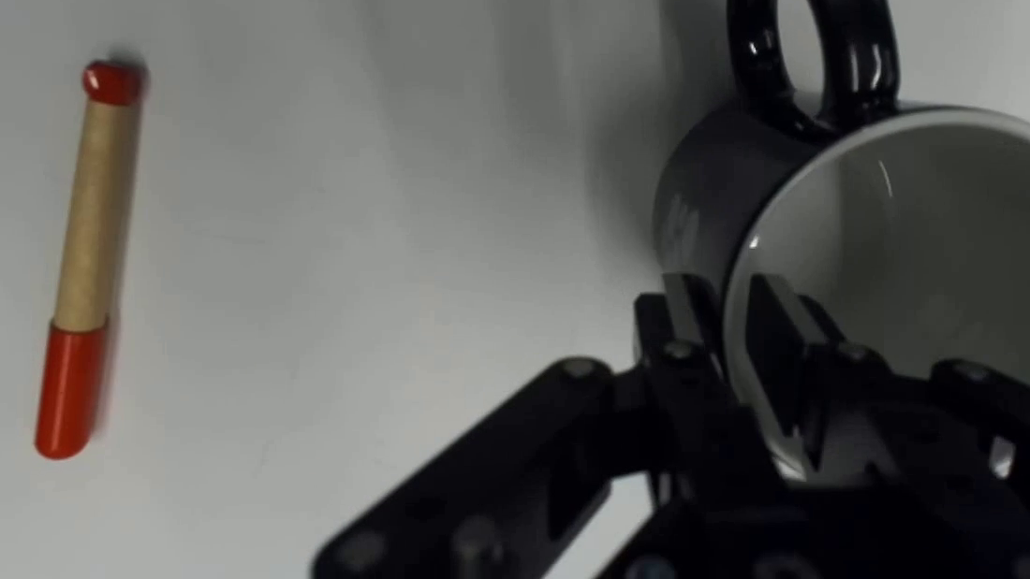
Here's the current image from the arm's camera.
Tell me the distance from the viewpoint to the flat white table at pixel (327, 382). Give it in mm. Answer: It's roughly 246 mm from the lens.
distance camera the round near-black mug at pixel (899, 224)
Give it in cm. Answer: Approximately 22.1 cm.
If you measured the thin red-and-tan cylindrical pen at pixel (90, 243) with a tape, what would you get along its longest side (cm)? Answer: Somewhere around 13.6 cm.
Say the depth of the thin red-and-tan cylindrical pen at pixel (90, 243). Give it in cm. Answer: That's 21.9 cm.
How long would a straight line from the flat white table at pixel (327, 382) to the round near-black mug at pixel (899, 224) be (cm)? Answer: Around 20.3 cm, point to point.
